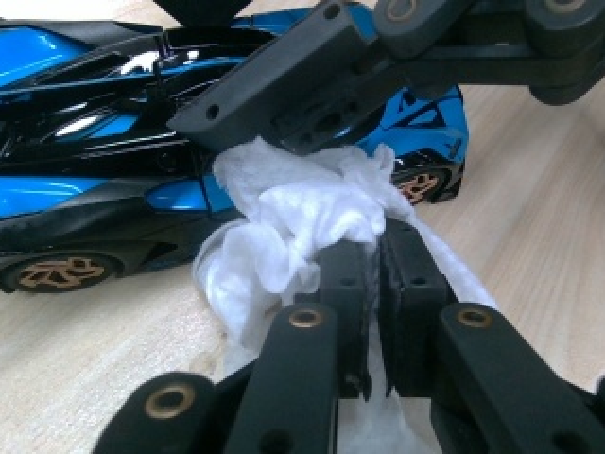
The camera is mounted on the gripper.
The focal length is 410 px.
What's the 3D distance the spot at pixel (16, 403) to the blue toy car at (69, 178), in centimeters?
5.1 centimetres
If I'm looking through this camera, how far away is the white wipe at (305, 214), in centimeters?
8.2 centimetres
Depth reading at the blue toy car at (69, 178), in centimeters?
8.8 centimetres
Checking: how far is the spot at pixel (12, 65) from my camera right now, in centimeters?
10.0 centimetres
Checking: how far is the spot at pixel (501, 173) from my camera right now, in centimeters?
13.9 centimetres
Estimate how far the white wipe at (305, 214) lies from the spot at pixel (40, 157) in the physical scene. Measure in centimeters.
5.7 centimetres
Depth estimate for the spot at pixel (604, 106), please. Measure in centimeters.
16.2 centimetres
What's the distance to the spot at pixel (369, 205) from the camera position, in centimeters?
8.5 centimetres
